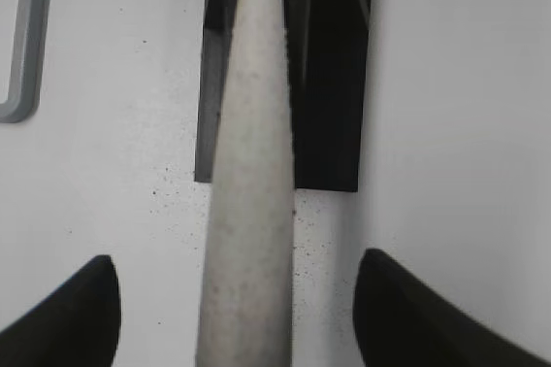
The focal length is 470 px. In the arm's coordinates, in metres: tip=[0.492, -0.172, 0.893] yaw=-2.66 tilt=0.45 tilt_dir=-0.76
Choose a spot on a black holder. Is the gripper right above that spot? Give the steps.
Black holder: pixel (325, 83)
Spot straight below the gripper: (239, 290)
Error right in the picture ≈ 0.027 m
Error up in the picture ≈ 0.075 m
Picture right, in the arm's axes = (cos(yaw), sin(yaw)) = (cos(-2.66), sin(-2.66)) = (-0.886, -0.463)
Picture up, in the arm's axes = (-sin(yaw), cos(yaw)) = (0.463, -0.886)
Move = error right · picture right + error up · picture up = 0.027 · (-0.886, -0.463) + 0.075 · (0.463, -0.886) = (0.011, -0.079) m
New position = tip + move = (0.492, -0.172) + (0.011, -0.079) = (0.503, -0.251) m
Length of the move = √(0.011² + (-0.079)²) = 0.080 m
Lined up (within 0.02 m)? 0.080 ≥ 0.02, so no
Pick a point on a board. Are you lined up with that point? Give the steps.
Board: pixel (20, 96)
Spot straight below the gripper: (239, 290)
Error right in the picture ≈ -0.123 m
Error up in the picture ≈ 0.072 m
Picture right, in the arm's axes = (cos(yaw), sin(yaw)) = (cos(-2.66), sin(-2.66)) = (-0.886, -0.463)
Picture up, in the arm's axes = (-sin(yaw), cos(yaw)) = (0.463, -0.886)
Move = error right · picture right + error up · picture up = -0.123 · (-0.886, -0.463) + 0.072 · (0.463, -0.886) = (0.142, -0.007) m
New position = tip + move = (0.492, -0.172) + (0.142, -0.007) = (0.634, -0.179) m
Length of the move = √(0.142² + (-0.007)²) = 0.142 m
Lined up (within 0.02 m)? 0.142 ≥ 0.02, so no
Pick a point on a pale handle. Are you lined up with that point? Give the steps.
Pale handle: pixel (247, 228)
Spot straight below the gripper: (239, 290)
Error right in the picture ≈ 0.007 m
Error up in the picture ≈ 0.019 m
Picture right, in the arm's axes = (cos(yaw), sin(yaw)) = (cos(-2.66), sin(-2.66)) = (-0.886, -0.463)
Picture up, in the arm's axes = (-sin(yaw), cos(yaw)) = (0.463, -0.886)
Move = error right · picture right + error up · picture up = 0.007 · (-0.886, -0.463) + 0.019 · (0.463, -0.886) = (0.003, -0.020) m
New position = tip + move = (0.492, -0.172) + (0.003, -0.020) = (0.495, -0.192) m
Length of the move = √(0.003² + (-0.020)²) = 0.02022 m
Lined up (within 0.02 m)? 0.02022 ≥ 0.02, so no
